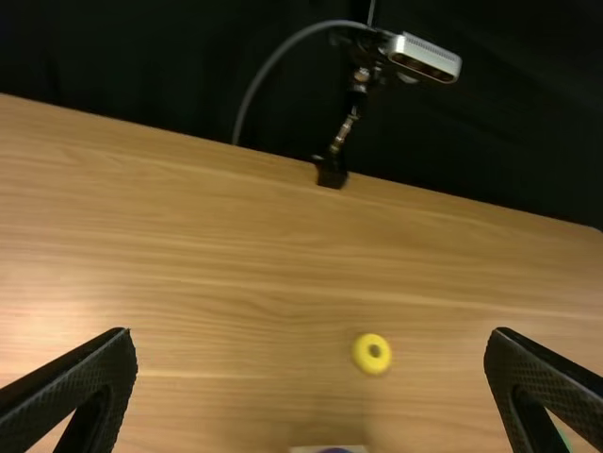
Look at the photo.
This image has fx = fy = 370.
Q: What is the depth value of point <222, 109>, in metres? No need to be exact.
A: 0.64m
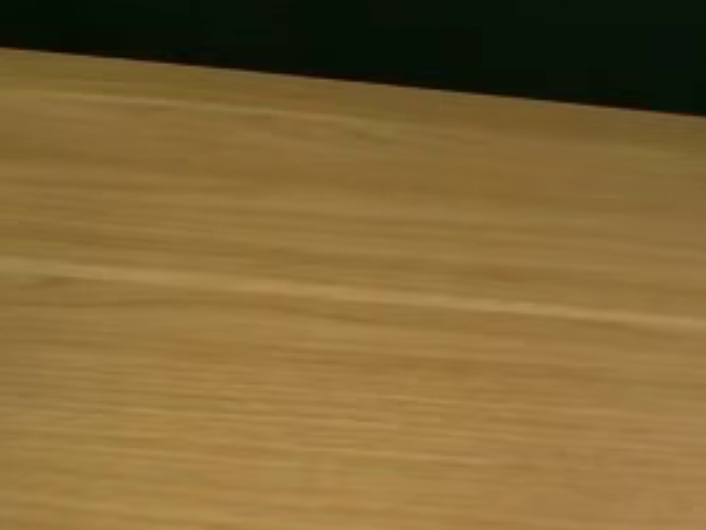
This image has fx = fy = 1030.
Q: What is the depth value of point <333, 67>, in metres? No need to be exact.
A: 0.71m
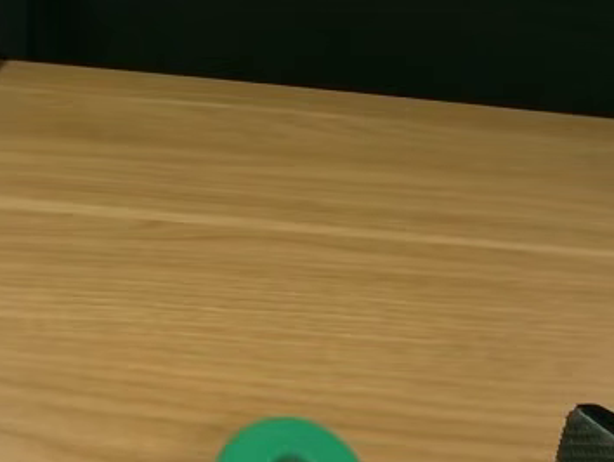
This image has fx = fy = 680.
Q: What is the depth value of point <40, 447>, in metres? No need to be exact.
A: 0.26m
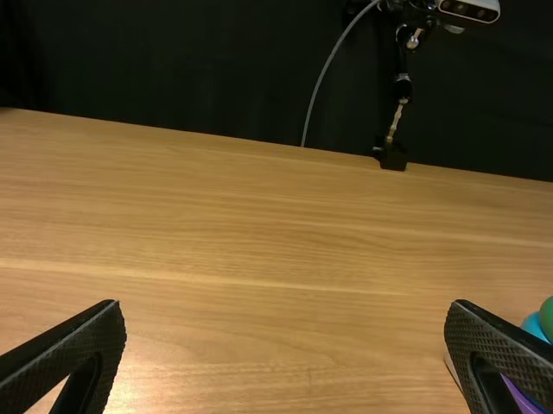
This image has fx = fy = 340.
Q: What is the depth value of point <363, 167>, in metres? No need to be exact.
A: 0.59m
